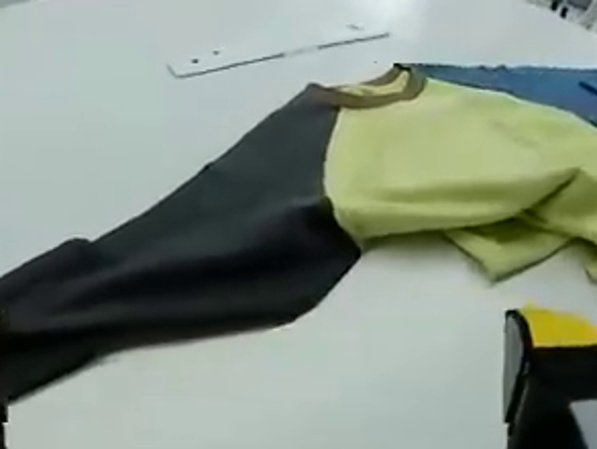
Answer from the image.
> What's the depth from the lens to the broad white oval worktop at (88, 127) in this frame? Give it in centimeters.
Estimated at 35.8 cm.
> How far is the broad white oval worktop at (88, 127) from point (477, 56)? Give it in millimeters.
About 472 mm.
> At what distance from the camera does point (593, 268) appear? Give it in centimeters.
It's 24.2 cm away.
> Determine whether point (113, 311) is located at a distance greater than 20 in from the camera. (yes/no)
no
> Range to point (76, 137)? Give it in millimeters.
345 mm or so.
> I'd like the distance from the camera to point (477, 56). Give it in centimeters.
49.6 cm or so.
